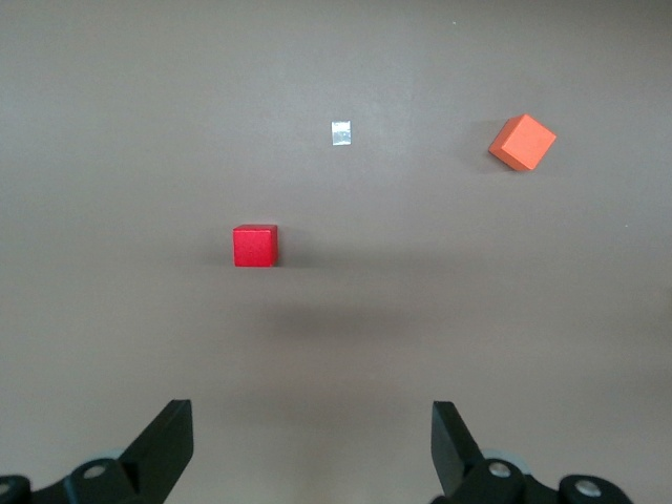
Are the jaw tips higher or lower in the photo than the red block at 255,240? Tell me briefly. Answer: In the photo, the jaw tips appear lower than the red block at 255,240.
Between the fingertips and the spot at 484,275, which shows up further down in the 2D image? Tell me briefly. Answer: The fingertips are further down in the 2D image.
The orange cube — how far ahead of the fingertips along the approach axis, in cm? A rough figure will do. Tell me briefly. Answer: Something like 34 centimeters.
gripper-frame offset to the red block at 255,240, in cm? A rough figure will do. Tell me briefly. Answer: 10 centimeters left, 5 centimeters up and 35 centimeters forward to get there.
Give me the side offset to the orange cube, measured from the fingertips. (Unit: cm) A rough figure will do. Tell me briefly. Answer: 23 centimeters right.
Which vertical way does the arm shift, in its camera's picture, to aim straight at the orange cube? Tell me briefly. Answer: Direction: up.
